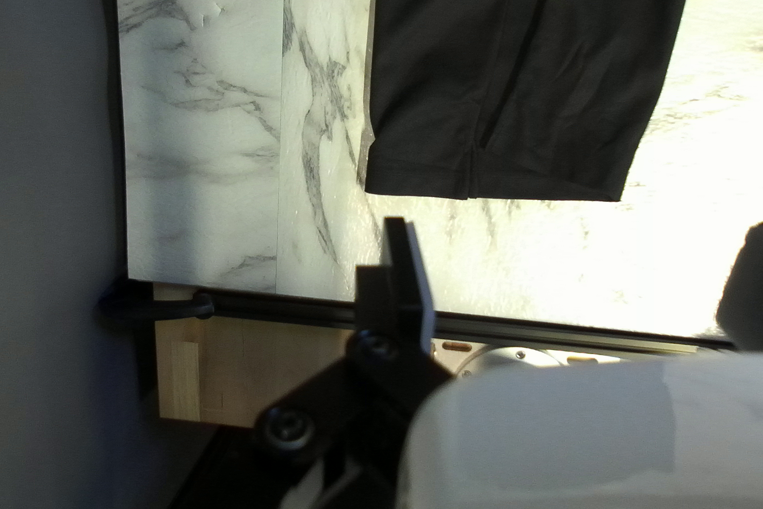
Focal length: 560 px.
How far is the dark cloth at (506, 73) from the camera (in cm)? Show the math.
True size ≈ 24.2 cm
Edge pixels: (372, 71), (664, 76)
Size in the image = sqrt((664 - 372)^2 + (76 - 71)^2) = 292 px
Depth = focal length * true size / size in the image = 560 * 24.2 / 292 = 46.4 cm
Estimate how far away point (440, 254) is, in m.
0.53
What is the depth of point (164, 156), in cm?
54.4
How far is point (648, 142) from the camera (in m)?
0.48
